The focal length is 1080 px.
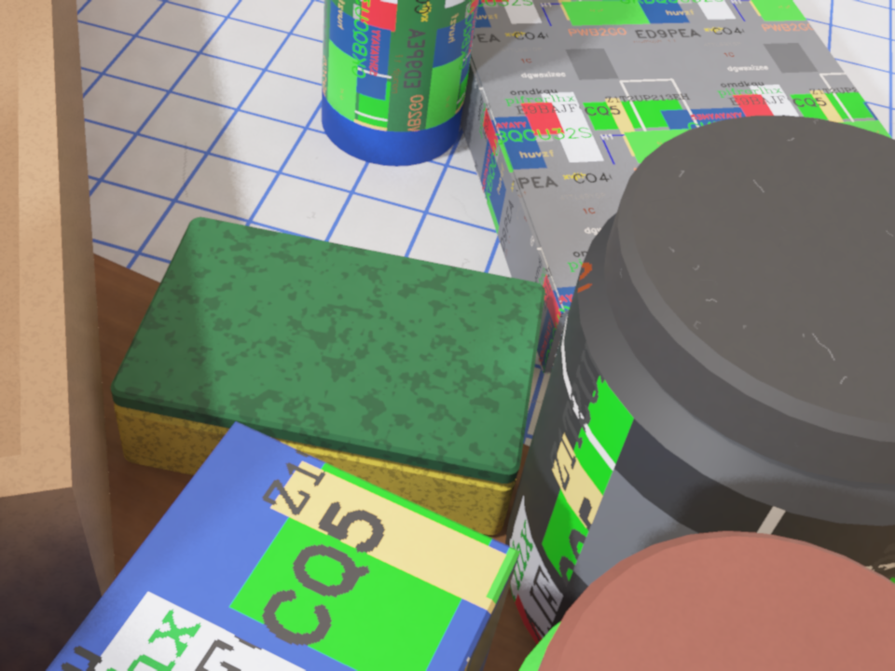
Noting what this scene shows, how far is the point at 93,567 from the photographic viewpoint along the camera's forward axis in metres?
0.211

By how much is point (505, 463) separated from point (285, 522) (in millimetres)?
76

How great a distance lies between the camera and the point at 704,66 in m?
0.382

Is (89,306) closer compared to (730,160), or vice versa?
(730,160)

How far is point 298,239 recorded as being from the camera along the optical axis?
0.980ft

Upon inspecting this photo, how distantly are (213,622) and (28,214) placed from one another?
10.3cm

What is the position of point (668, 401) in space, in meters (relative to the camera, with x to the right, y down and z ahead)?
(0.037, 0.011, 0.183)

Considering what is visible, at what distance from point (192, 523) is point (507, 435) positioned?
93 mm

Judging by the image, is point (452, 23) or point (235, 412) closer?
point (235, 412)

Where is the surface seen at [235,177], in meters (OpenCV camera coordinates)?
(-0.070, -0.052, 0.359)

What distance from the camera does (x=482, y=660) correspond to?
21.8 centimetres

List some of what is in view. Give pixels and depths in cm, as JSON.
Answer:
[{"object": "sponge", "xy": [337, 365], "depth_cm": 27.1}]

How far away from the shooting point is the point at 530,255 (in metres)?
0.320

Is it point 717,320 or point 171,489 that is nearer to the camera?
point 717,320

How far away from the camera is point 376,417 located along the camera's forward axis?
26.2cm

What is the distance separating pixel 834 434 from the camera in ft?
0.541

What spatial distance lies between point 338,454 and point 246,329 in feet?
0.135

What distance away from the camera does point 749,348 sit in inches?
6.74
